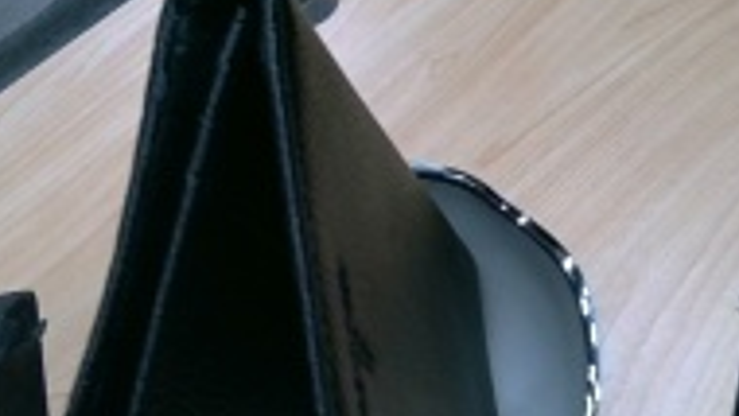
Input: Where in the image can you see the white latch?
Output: white latch not found
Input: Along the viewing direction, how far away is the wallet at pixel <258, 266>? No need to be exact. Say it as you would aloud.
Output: fifteen centimetres
